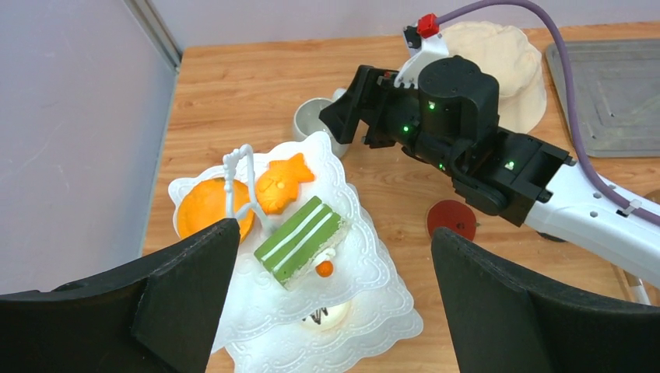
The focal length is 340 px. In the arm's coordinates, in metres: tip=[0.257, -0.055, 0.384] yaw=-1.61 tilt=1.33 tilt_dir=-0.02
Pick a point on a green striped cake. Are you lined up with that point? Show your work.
Green striped cake: pixel (314, 229)
Spot straight below the gripper: (343, 283)
Gap right in the image ≈ -0.021 m
Gap up in the image ≈ 0.036 m
Image right, in the arm's axes = (cos(yaw), sin(yaw)) = (cos(-1.61), sin(-1.61)) = (-0.039, -0.999)
Image up, in the arm's axes = (-sin(yaw), cos(yaw)) = (0.999, -0.039)
Move = gap right × image right + gap up × image up = -0.021 × (-0.039, -0.999) + 0.036 × (0.999, -0.039) = (0.037, 0.020) m
New position = tip + move = (0.257, -0.055) + (0.037, 0.020) = (0.294, -0.035) m
Length of the move = √(0.037² + 0.020²) = 0.042 m
Lined up (within 0.02 m)? 0.042 ≥ 0.02, so no
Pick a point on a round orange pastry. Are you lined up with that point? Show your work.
Round orange pastry: pixel (202, 210)
Spot straight below the gripper: (343, 283)
Gap right in the image ≈ -0.111 m
Gap up in the image ≈ 0.051 m
Image right, in the arm's axes = (cos(yaw), sin(yaw)) = (cos(-1.61), sin(-1.61)) = (-0.039, -0.999)
Image up, in the arm's axes = (-sin(yaw), cos(yaw)) = (0.999, -0.039)
Move = gap right × image right + gap up × image up = -0.111 × (-0.039, -0.999) + 0.051 × (0.999, -0.039) = (0.055, 0.109) m
New position = tip + move = (0.257, -0.055) + (0.055, 0.109) = (0.312, 0.054) m
Length of the move = √(0.055² + 0.109²) = 0.122 m
Lined up (within 0.02 m)? 0.122 ≥ 0.02, so no
